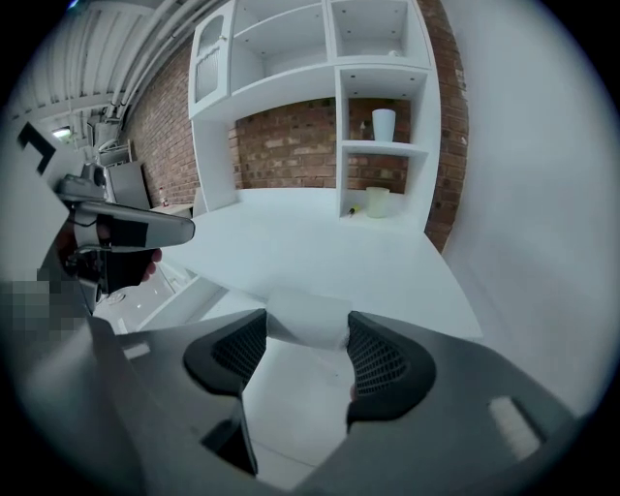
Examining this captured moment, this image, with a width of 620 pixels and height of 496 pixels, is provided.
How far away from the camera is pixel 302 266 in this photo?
286mm

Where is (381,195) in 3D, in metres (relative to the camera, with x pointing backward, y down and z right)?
(-0.439, -0.162, 0.228)

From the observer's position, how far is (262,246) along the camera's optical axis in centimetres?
36.2

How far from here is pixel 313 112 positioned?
1.924 ft

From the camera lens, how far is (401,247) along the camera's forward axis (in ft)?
1.10

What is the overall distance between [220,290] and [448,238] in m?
1.10

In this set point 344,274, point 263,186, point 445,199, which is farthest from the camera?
point 263,186

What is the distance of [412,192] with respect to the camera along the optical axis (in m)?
0.47

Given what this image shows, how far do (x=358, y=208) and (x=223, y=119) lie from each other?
0.87m

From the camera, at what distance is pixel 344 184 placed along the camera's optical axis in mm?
490

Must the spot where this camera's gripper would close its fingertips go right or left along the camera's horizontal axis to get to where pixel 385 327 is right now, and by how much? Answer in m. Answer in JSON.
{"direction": "right", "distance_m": 0.043}

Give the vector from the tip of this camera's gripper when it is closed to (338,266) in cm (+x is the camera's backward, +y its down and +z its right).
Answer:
(-17.6, -0.9, 6.1)

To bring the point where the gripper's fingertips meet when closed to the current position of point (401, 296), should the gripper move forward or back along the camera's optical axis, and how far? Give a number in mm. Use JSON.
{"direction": "forward", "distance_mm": 100}

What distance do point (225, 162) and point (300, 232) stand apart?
726 millimetres

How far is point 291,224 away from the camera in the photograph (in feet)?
1.61

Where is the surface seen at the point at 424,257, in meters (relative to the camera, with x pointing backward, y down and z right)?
(-0.296, 0.030, 0.268)

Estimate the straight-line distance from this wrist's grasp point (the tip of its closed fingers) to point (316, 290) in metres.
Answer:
0.13

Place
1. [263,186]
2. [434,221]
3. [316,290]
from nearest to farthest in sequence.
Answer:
[316,290] → [434,221] → [263,186]

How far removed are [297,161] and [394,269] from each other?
28.70 inches

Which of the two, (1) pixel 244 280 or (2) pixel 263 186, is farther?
(2) pixel 263 186

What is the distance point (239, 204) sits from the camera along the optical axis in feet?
2.68

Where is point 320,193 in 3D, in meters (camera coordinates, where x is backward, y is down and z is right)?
(-0.698, -0.253, 0.044)

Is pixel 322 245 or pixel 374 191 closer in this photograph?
pixel 322 245

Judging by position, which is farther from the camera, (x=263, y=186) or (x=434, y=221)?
(x=263, y=186)

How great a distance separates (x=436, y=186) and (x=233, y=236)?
3.007ft

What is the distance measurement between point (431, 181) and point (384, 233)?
0.707ft

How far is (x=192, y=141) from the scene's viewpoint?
2.848ft
